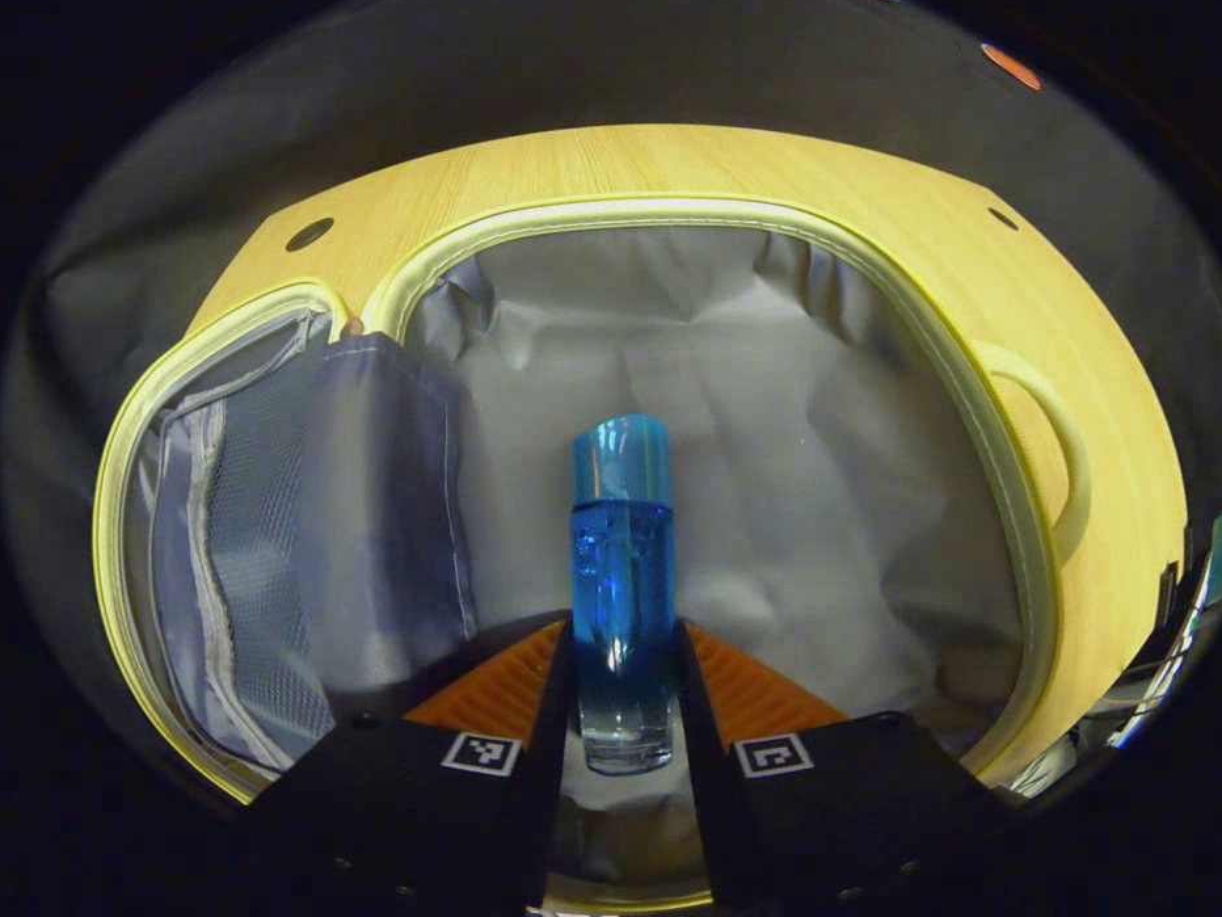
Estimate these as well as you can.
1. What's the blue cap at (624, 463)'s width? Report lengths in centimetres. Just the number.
3.3
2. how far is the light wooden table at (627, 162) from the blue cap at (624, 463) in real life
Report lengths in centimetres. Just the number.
35.9
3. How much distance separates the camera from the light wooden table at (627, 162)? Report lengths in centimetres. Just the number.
30.8
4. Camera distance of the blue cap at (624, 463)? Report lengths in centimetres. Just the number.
14.0
